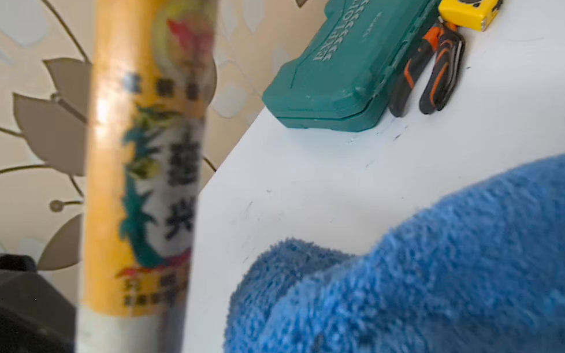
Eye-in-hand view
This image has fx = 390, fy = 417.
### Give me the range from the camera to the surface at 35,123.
58.4 cm

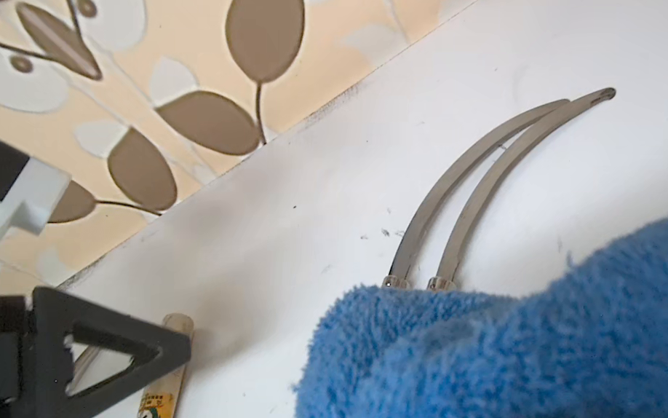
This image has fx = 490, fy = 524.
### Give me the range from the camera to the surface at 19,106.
56.2 cm

